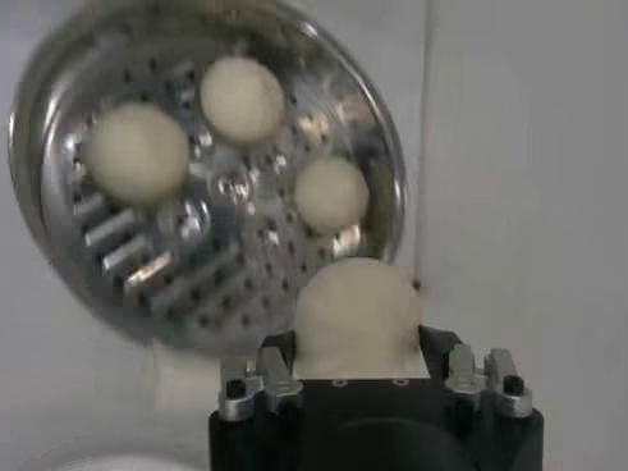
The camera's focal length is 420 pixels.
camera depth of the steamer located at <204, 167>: 39.1 cm
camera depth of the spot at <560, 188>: 44.9 cm
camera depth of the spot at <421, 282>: 62.5 cm
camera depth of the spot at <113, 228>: 35.0 cm
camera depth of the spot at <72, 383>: 43.9 cm
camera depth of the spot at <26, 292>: 44.1 cm
